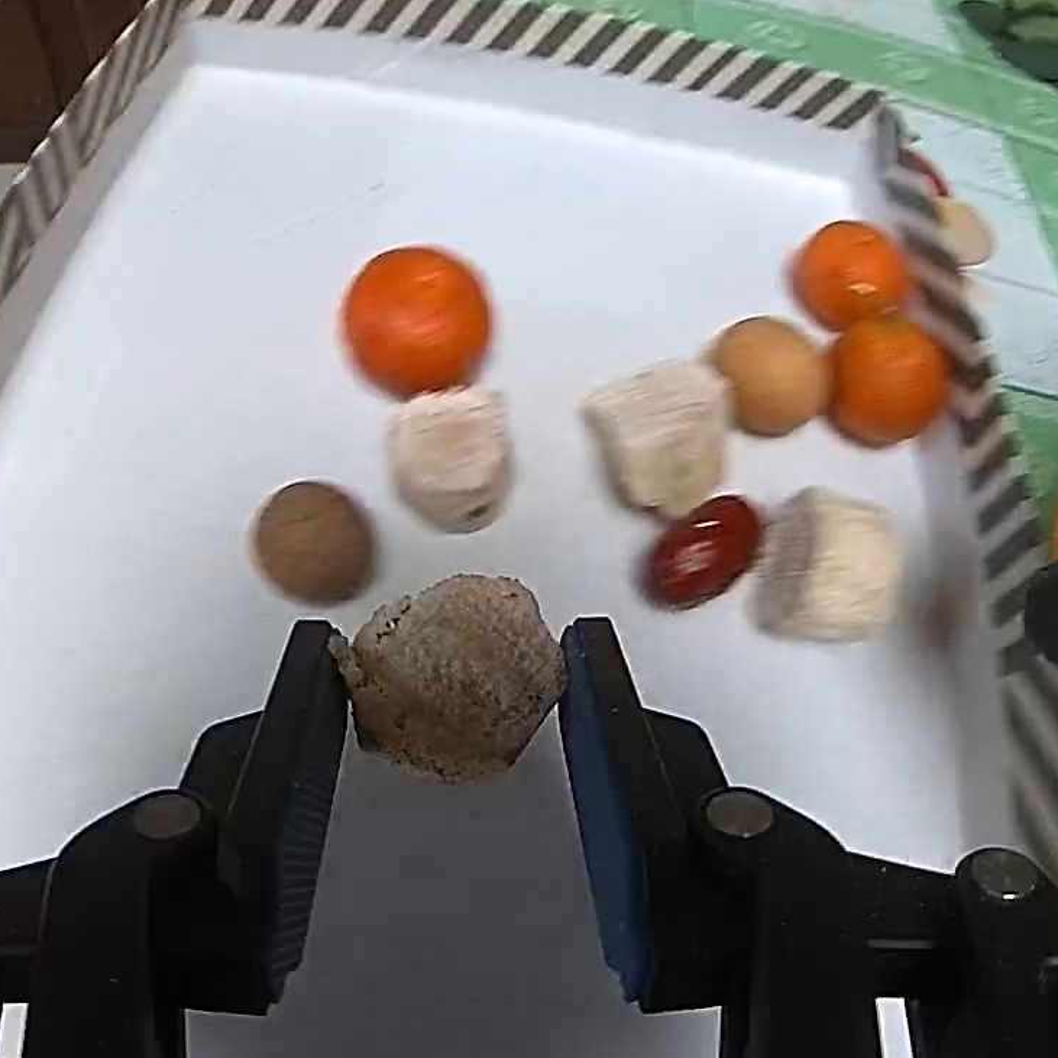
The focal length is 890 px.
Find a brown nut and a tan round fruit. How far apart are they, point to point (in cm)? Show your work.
Brown nut: pixel (313, 539), depth ~ 15.6 cm
Tan round fruit: pixel (772, 375), depth ~ 18.5 cm
Difference in the image plane ~ 9.9 cm
Depth difference = 18.5 - 15.6 = 2.9 cm
Distance = sqrt(difference in the image plane**2 + depth difference**2) = sqrt(9.9**2 + 2.9**2) = 10.3 cm
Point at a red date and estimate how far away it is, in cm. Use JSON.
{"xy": [699, 549], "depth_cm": 16.5}
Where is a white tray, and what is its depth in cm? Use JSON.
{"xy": [492, 39], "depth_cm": 24.6}
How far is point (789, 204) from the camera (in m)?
0.250
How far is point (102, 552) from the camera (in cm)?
16.7
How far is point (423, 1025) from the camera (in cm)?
12.4
